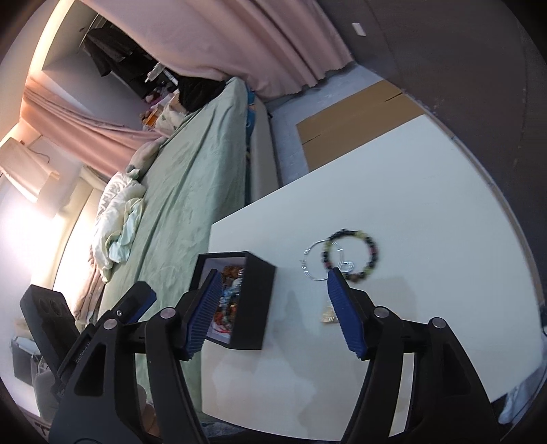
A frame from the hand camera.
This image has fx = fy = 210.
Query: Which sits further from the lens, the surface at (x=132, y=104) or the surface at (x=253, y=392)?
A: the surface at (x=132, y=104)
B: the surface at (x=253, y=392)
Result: A
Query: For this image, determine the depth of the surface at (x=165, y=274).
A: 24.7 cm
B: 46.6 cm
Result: B
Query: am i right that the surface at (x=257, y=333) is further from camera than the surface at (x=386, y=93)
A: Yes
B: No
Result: B
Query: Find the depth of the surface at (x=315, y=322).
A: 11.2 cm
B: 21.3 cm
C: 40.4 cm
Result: B
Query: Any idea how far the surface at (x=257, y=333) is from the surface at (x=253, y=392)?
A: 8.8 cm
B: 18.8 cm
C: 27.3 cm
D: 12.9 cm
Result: A
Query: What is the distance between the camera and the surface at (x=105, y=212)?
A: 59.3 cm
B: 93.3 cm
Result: B
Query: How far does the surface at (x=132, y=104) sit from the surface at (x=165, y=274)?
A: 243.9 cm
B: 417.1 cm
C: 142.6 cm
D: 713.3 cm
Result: A
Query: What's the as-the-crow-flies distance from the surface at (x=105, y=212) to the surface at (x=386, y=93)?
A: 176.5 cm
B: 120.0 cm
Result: A
